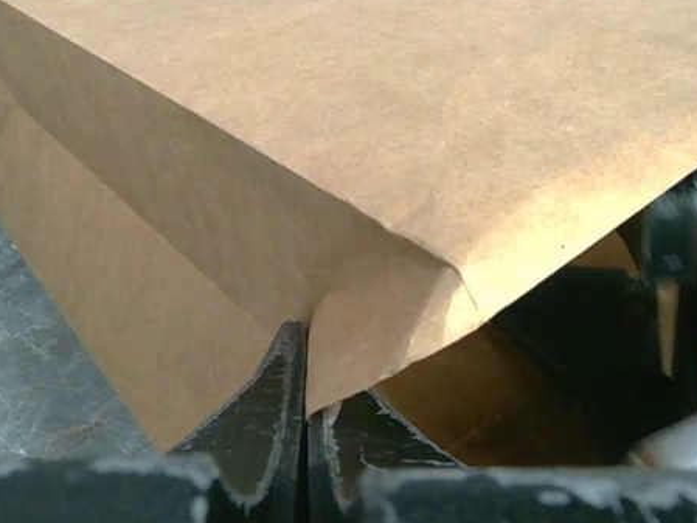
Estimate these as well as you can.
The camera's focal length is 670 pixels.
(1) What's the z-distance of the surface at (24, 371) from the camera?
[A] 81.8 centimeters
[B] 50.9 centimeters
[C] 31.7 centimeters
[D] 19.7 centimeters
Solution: C
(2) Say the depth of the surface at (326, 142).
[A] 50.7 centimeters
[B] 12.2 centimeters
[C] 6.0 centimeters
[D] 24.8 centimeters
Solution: B
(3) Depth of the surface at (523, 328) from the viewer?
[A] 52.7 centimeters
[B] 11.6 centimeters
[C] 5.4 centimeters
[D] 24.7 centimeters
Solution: D
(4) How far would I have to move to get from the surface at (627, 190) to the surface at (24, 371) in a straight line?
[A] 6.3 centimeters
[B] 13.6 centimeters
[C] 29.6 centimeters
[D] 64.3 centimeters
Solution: C
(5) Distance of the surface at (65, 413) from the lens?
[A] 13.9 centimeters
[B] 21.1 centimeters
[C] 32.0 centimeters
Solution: C
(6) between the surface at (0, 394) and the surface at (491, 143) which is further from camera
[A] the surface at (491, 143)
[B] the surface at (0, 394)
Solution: B
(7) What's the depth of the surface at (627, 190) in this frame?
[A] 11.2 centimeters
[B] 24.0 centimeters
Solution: A
